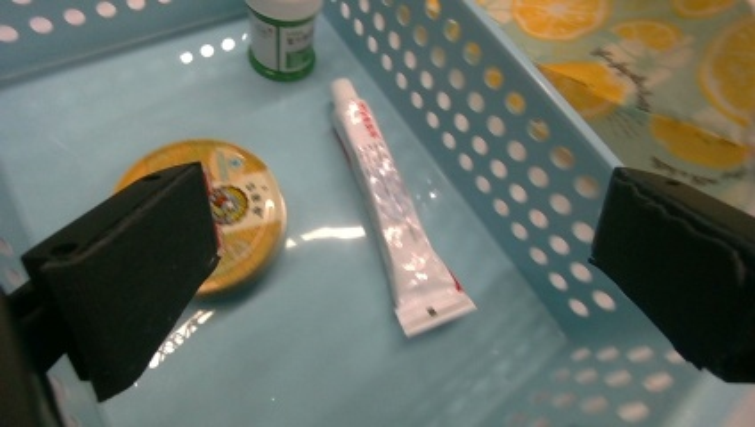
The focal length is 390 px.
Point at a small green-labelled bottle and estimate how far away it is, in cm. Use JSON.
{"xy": [284, 34], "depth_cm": 19.7}
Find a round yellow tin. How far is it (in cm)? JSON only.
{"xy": [244, 214], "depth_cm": 16.6}
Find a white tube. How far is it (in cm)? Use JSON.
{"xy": [392, 221], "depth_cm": 18.5}
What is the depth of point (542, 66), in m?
0.207
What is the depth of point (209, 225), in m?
0.080
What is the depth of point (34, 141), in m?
0.186
